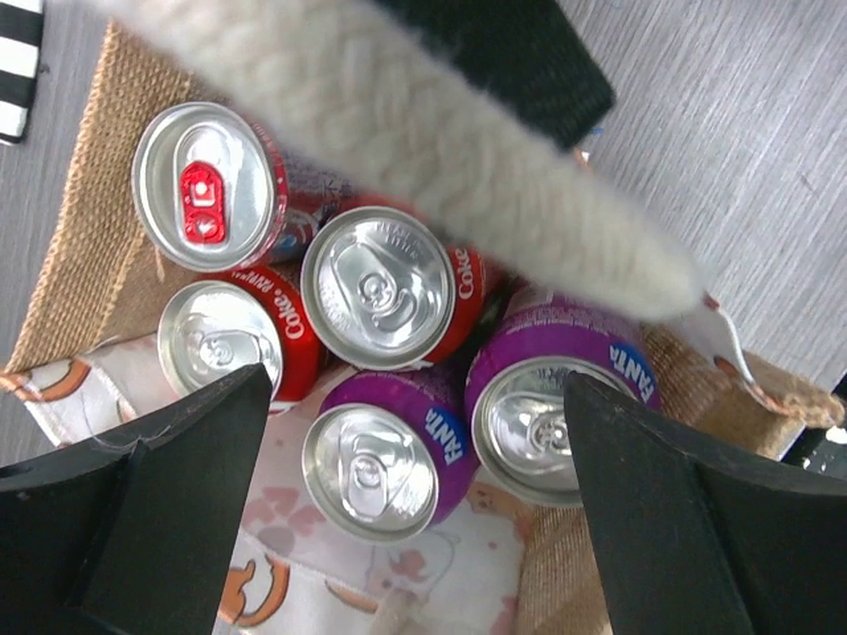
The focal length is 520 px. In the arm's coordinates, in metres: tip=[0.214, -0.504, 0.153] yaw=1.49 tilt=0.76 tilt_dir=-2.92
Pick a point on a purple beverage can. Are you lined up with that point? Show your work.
Purple beverage can: pixel (548, 338)
Spot straight below the gripper: (438, 358)
Offset right in the image ≈ 0.036 m
Offset up in the image ≈ 0.011 m
Image right, in the arm's axes = (cos(yaw), sin(yaw)) = (cos(1.49), sin(1.49)) = (0.081, 0.997)
Image up, in the arm's axes = (-sin(yaw), cos(yaw)) = (-0.997, 0.081)
Move = offset right × image right + offset up × image up = 0.036 × (0.081, 0.997) + 0.011 × (-0.997, 0.081) = (-0.008, 0.037) m
New position = tip + move = (0.214, -0.504) + (-0.008, 0.037) = (0.206, -0.467) m
Distance to move = √((-0.008)² + 0.037²) = 0.038 m
Lined up (within 0.02 m)? 0.038 ≥ 0.02, so no
